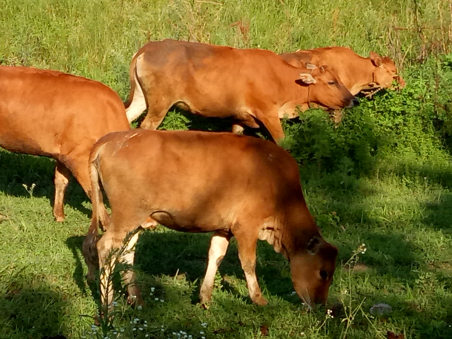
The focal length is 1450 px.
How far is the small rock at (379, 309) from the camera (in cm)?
1179.7
